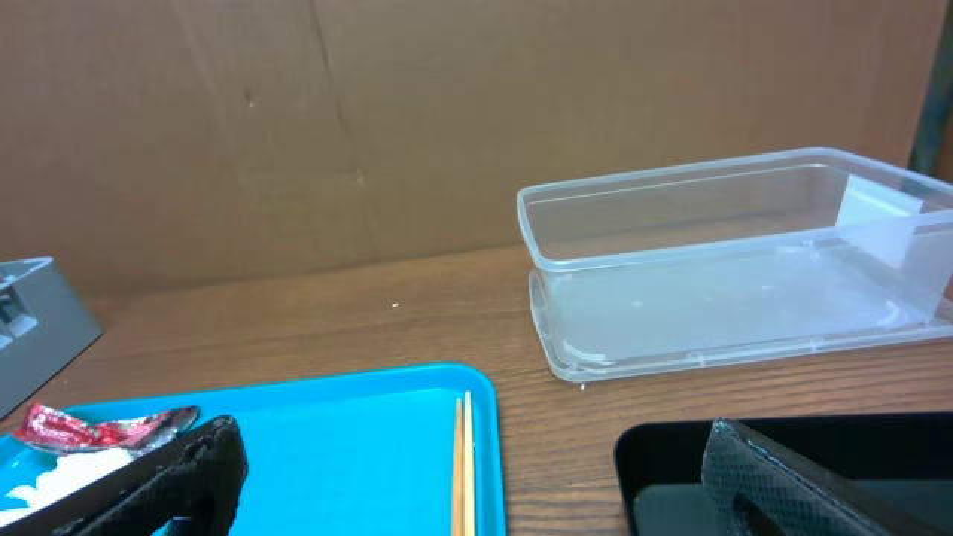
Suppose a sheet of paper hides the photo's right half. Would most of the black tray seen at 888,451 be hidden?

yes

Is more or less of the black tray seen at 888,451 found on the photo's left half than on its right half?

less

